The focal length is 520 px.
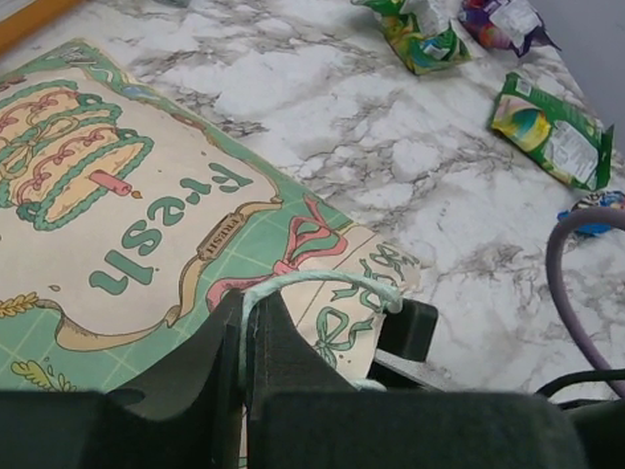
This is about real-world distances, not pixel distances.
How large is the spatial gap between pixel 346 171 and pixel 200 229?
1.060 ft

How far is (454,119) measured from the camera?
0.63m

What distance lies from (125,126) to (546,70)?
0.71 m

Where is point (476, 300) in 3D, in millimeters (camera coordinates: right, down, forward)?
(158, 64, 515)

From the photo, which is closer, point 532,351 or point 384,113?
point 532,351

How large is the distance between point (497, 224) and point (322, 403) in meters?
0.58

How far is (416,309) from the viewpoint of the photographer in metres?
0.20

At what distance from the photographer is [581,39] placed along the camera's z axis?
82.5 centimetres

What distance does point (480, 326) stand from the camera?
1.647 feet

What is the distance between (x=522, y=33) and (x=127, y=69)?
1.662ft

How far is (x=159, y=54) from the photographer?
1.574 ft

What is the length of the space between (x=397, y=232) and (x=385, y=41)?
271 millimetres

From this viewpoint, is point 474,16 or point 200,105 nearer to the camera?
point 200,105

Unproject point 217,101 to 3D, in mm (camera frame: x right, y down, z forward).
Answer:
(-90, -126, 485)

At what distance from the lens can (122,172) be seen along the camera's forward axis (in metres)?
0.22

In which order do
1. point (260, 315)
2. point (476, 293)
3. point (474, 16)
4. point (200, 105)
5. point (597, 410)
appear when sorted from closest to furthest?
point (260, 315) < point (597, 410) < point (200, 105) < point (476, 293) < point (474, 16)

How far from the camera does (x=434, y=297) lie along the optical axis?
0.49 metres

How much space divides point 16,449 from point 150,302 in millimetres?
164

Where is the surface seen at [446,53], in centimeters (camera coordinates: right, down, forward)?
(15.5, -20.9, 60.9)

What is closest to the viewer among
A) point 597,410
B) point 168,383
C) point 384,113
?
point 168,383

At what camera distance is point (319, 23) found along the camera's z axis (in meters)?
0.60

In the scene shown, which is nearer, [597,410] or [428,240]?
[597,410]

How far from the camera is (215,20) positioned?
0.53 m
